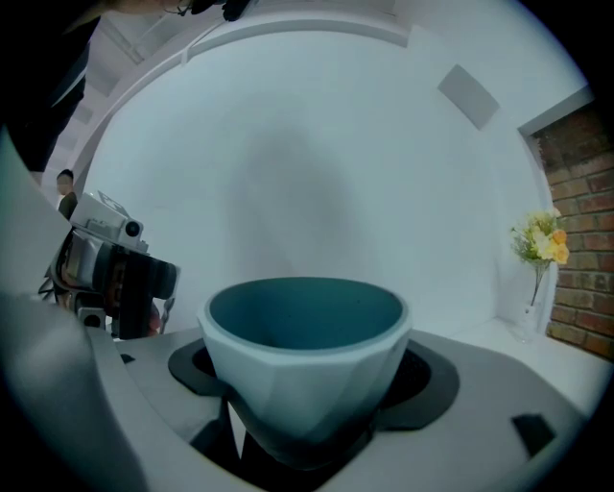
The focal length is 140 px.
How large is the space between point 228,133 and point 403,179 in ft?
1.326

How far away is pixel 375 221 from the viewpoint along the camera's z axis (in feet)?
0.833

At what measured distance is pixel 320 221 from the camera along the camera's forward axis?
10.09 inches

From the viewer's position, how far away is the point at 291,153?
25.8 centimetres

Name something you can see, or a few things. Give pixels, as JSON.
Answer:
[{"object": "cup", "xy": [305, 356]}]

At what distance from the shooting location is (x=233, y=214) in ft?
0.853

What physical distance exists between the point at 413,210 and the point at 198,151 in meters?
0.509

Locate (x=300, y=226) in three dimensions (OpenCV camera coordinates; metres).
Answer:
(-0.012, -0.040, 0.257)

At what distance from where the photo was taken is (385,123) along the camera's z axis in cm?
25.4

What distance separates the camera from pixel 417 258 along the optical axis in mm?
251

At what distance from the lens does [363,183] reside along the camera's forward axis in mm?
255

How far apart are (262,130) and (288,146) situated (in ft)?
0.264

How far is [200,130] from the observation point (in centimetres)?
26.4

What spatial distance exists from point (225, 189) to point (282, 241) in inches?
6.37

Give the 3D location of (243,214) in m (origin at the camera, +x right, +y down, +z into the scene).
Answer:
(-0.123, -0.065, 0.259)
